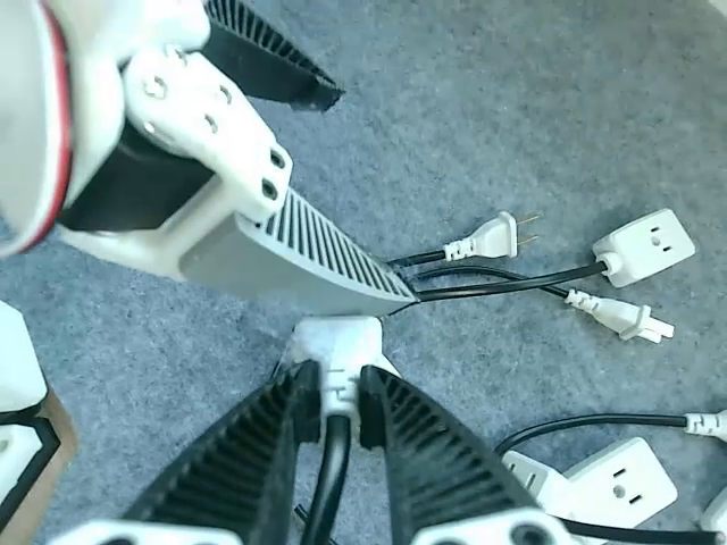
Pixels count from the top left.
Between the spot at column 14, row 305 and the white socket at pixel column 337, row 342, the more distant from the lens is the spot at column 14, row 305.
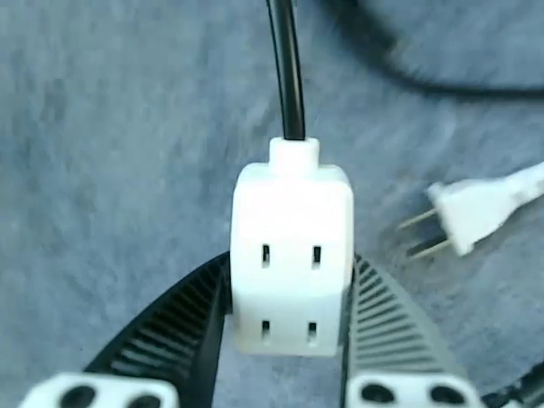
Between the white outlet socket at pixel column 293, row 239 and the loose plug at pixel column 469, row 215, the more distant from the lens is the loose plug.
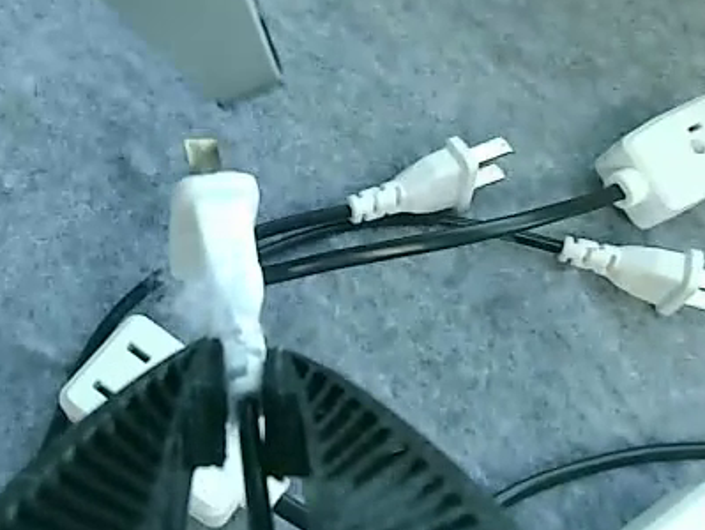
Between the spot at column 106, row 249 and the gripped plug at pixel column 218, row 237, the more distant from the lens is the spot at column 106, row 249.
